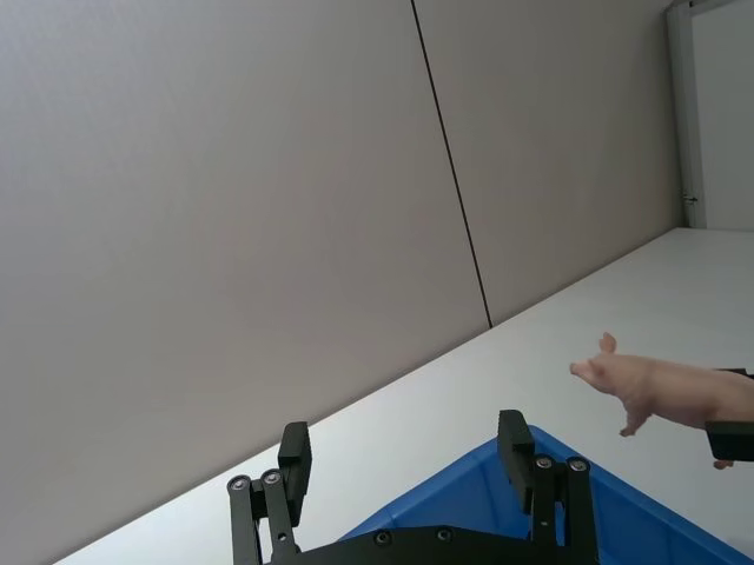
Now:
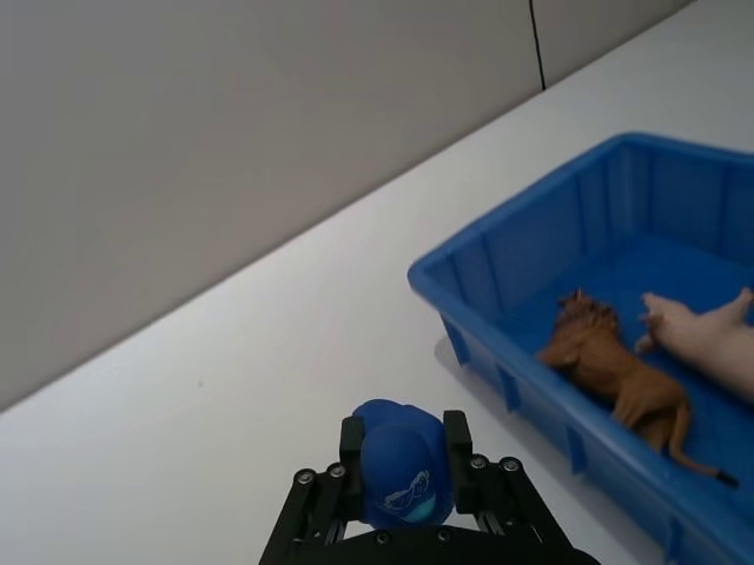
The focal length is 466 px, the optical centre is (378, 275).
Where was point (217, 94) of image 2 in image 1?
[195, 332]
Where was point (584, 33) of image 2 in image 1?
[523, 282]
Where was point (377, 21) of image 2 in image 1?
[342, 276]
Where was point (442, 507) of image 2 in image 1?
out of view
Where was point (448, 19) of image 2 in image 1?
[403, 273]
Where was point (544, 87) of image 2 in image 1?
[491, 325]
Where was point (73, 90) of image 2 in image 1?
[71, 329]
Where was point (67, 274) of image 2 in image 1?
[17, 492]
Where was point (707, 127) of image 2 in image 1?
[613, 396]
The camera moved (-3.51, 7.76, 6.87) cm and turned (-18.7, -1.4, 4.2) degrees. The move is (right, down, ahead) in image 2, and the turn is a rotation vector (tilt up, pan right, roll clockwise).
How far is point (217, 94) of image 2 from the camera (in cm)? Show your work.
Same point in image 1: (195, 332)
Lens distortion: small
Without the rotation = (195, 332) rotated by (18.7, 1.4, -4.2) degrees = (206, 192)
Disparity in y = 192 - 94 = 98 px
Pixels from centre = 192 - 275 = -83 px
Depth = (focal length * move down - pixels from centre * move ahead) / disparity = (466 * 7.76 - (-83) * 6.87) / 98 = (3616.16 - (-570.21)) / 98 = 4186.37 / 98 = 42.7 cm
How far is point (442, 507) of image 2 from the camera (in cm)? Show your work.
Same point in image 1: out of view, so can't triangulate
Estimated depth: about 15.8 cm
